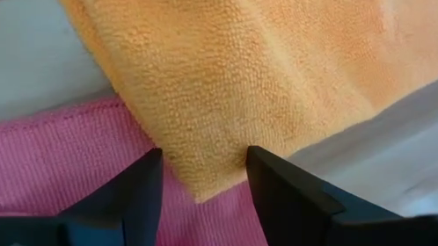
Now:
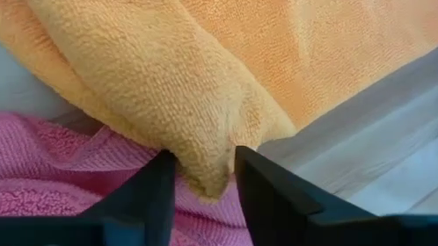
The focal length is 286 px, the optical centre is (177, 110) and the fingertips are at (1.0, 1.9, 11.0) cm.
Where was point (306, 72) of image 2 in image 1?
[391, 46]
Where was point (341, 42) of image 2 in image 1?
[433, 15]
